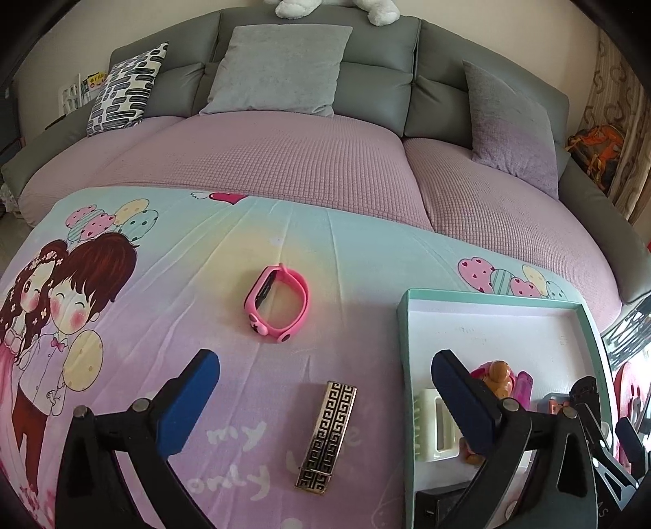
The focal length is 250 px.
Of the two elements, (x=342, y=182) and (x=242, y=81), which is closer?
(x=342, y=182)

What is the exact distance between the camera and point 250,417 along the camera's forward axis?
0.494ft

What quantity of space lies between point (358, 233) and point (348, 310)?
10.3 cm

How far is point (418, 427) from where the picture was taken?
0.427ft

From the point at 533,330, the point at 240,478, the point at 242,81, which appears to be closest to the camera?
the point at 240,478

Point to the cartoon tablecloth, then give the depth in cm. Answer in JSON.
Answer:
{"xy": [163, 293], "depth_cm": 19.8}

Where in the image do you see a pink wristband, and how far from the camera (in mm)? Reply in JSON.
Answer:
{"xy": [277, 303], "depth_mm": 210}

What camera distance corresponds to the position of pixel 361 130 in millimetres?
571

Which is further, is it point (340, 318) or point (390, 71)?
point (390, 71)

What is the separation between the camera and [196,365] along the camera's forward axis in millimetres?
90

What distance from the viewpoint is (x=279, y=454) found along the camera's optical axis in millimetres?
137

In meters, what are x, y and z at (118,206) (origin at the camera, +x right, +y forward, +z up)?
(-0.311, 0.270, 0.111)

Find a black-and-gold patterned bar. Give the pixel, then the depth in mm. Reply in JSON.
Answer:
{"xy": [328, 436], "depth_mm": 138}

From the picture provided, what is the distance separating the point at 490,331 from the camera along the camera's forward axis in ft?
0.681

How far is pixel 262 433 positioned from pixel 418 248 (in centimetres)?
24.6

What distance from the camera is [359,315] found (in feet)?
0.694

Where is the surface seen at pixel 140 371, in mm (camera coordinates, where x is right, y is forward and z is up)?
(-150, 152, -74)

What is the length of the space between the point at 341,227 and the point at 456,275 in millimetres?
144

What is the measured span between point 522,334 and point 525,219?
12.72 inches

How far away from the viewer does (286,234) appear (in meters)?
0.263
